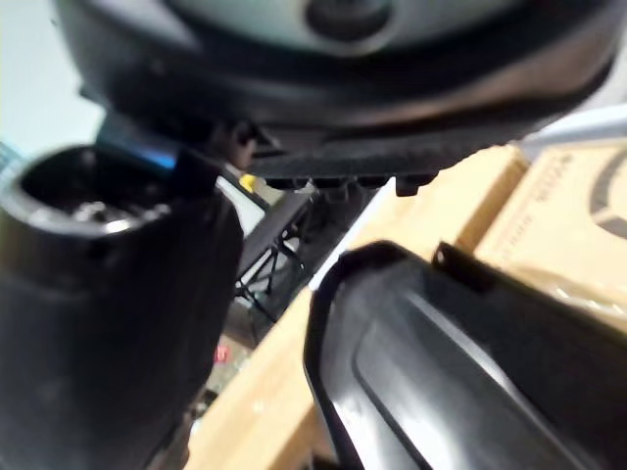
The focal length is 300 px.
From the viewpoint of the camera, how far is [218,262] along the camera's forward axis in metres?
0.060

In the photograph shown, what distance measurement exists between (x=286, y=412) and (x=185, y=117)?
10.57 inches

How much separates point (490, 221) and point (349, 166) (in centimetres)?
20.2

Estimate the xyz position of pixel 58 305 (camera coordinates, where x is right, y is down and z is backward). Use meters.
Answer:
(-0.039, 0.010, -0.043)

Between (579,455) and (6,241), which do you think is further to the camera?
(579,455)

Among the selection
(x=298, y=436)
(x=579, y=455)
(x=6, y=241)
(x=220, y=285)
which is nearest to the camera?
(x=6, y=241)

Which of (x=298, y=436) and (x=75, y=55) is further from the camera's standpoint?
(x=298, y=436)

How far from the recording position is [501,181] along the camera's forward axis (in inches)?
9.15

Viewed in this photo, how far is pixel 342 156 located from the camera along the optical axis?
65 millimetres

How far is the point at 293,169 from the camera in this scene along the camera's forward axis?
70mm

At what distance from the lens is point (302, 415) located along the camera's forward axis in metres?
0.239

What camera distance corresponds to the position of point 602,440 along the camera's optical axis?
88mm

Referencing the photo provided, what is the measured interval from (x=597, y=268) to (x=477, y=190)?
0.107m

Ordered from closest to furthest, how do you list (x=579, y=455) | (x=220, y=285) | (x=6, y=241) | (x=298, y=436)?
(x=6, y=241) < (x=220, y=285) < (x=579, y=455) < (x=298, y=436)

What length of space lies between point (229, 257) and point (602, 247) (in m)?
0.192

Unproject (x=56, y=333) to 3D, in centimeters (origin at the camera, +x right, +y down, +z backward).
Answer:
(-4.0, 1.4, -4.4)

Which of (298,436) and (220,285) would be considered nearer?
(220,285)

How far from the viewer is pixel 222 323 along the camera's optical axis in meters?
0.068

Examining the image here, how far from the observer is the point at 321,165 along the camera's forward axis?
0.227ft

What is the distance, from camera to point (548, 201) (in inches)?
7.75

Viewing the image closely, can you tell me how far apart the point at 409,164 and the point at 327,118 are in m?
0.029

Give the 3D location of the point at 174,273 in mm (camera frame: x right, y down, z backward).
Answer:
(-25, 6, -51)
